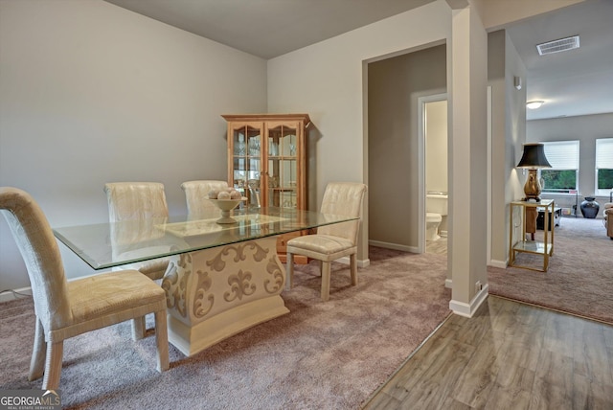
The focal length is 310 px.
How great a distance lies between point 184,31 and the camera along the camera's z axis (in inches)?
139

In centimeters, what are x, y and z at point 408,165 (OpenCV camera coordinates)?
(142, -56, 427)

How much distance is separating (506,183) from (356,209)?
190 centimetres

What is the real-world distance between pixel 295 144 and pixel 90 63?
2196 mm

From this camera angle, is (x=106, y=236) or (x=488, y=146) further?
(x=488, y=146)

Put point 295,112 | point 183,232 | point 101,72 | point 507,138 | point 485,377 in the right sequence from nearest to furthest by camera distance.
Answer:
1. point 485,377
2. point 183,232
3. point 101,72
4. point 507,138
5. point 295,112

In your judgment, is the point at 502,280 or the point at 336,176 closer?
the point at 502,280

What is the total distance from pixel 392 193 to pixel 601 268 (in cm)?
247

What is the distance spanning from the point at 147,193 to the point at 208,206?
0.61 m

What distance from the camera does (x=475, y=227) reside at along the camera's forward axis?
7.91 ft

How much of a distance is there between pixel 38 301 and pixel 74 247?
0.91 feet

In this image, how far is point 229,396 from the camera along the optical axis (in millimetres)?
1466

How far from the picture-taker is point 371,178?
468 cm

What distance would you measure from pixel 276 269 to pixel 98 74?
8.39 ft

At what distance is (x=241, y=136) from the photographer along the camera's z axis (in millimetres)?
3832

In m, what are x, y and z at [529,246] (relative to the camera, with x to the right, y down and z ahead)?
(2.73, 0.51, 3.75)

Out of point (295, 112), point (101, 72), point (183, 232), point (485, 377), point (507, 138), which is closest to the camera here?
point (485, 377)

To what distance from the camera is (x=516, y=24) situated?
247cm

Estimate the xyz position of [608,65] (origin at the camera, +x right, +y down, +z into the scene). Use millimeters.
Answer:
(4526, -2087, 4582)

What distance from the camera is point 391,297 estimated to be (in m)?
2.67

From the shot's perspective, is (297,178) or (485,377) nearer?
(485,377)

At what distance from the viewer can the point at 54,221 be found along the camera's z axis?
2754mm

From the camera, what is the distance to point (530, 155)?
3.69 meters
